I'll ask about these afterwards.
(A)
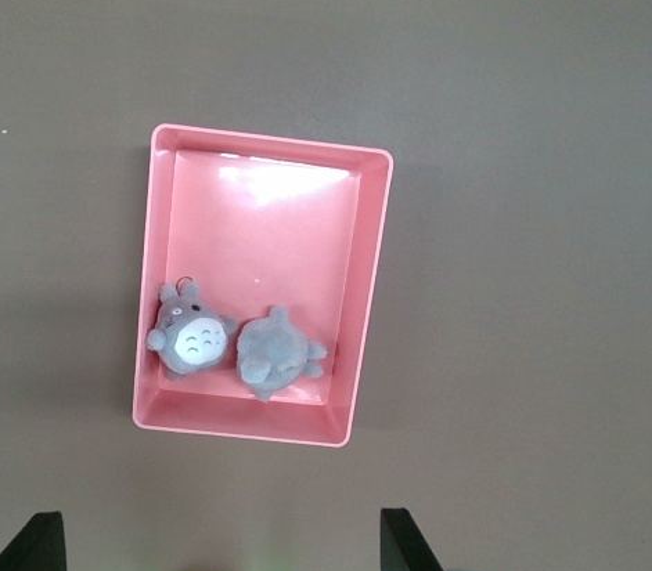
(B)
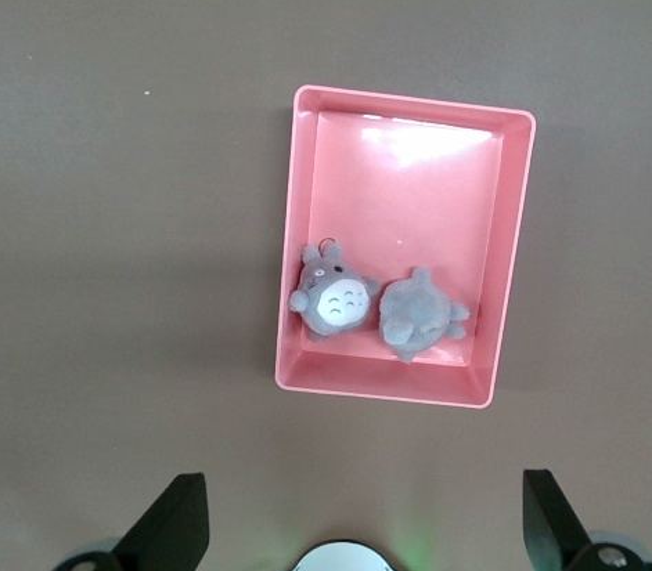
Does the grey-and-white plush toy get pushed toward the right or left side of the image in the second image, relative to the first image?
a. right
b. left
a
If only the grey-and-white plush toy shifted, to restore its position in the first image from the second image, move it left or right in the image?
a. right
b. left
b
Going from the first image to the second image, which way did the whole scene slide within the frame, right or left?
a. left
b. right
b
